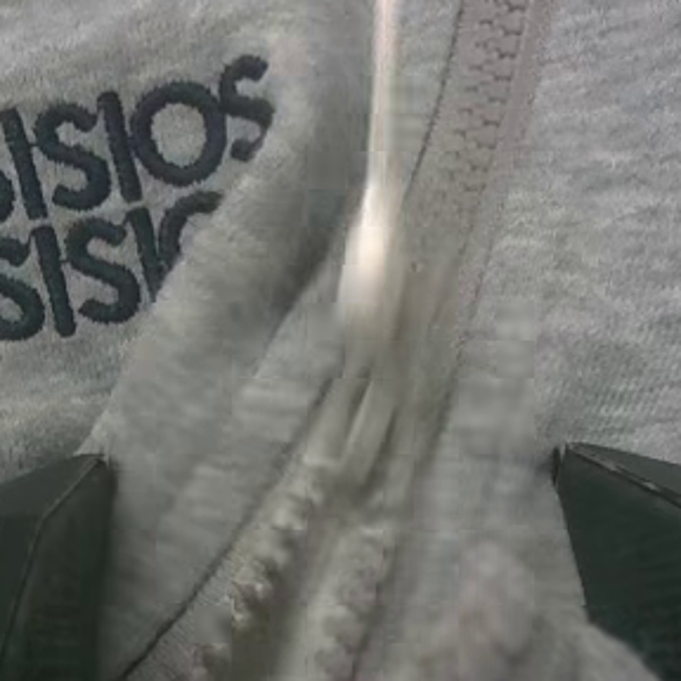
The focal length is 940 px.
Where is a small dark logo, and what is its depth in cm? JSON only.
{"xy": [107, 143], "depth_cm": 10.1}
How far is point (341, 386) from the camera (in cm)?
9.7
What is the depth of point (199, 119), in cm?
10.1
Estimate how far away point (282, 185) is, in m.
0.10
